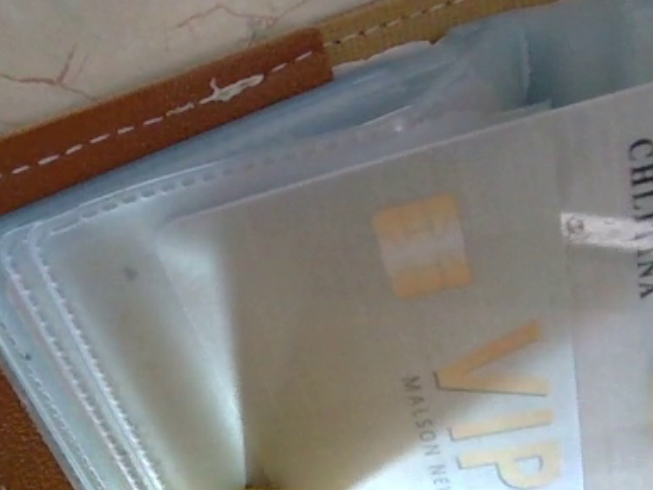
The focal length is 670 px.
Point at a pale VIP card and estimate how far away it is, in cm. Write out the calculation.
Position in the image: (381, 307)
Endpoints: (232, 387), (573, 366)
Size in the image = sqrt((573 - 232)^2 + (387 - 366)^2) = 342 px
Actual size: about 4.2 cm
Depth = focal length * actual size / size in the image = 670 * 4.2 / 342 = 8.2 cm
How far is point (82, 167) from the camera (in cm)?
7.1
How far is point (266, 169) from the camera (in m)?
0.072
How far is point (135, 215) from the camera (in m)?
0.071
